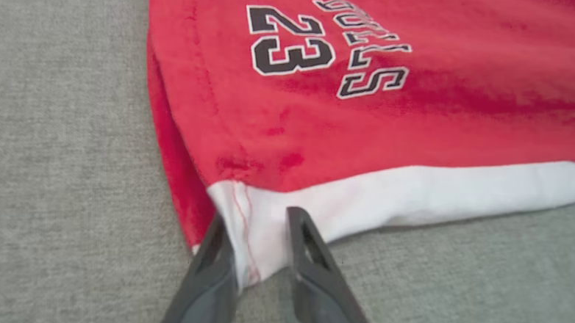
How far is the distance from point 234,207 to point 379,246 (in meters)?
0.05

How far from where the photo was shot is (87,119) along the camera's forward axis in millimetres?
114

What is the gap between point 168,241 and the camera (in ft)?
0.32

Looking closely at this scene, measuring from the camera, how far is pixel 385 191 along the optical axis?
0.12 metres

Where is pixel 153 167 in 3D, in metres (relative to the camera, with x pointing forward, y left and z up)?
(0.110, 0.041, -0.002)

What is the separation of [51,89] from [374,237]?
11.8 centimetres

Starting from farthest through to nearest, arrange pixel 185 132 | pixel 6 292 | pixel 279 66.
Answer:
pixel 279 66
pixel 185 132
pixel 6 292

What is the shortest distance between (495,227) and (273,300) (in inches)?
3.52

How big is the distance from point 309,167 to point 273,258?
3.5cm

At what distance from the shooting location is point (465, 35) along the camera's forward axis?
0.17 metres

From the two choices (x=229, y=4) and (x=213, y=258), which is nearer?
(x=213, y=258)

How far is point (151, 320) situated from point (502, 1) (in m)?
0.21

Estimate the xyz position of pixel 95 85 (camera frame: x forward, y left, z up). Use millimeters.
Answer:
(125, 67, 27)

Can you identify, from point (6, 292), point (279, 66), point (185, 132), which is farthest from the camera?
point (279, 66)

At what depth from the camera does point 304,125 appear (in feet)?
0.43

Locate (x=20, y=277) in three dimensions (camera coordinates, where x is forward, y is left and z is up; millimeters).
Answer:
(81, 65, -28)

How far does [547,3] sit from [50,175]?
236 millimetres

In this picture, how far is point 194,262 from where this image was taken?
0.259ft

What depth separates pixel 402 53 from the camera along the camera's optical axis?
5.83 inches

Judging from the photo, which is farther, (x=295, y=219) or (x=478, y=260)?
(x=478, y=260)

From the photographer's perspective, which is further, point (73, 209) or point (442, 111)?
point (442, 111)

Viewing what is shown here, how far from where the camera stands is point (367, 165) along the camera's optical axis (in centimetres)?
12.7

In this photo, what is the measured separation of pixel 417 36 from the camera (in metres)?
0.16
